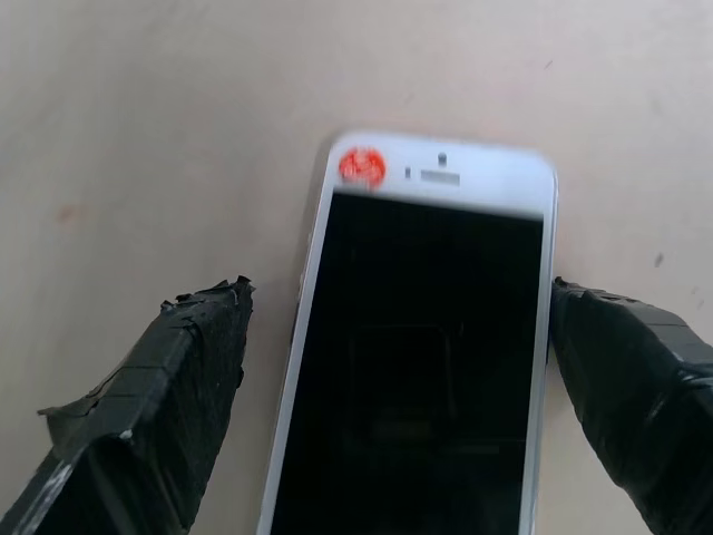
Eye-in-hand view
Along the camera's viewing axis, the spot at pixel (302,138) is 11.7 cm out.
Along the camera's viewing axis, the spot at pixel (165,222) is 11.4 cm out.
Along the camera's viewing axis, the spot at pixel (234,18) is 12.6 cm out.
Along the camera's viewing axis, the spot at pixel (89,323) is 10.8 cm out.
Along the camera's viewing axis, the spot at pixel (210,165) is 11.7 cm out.
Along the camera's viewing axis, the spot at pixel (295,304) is 10.6 cm out.
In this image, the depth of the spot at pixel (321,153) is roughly 11.6 cm.
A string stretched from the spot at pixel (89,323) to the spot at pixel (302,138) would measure 7.1 cm.
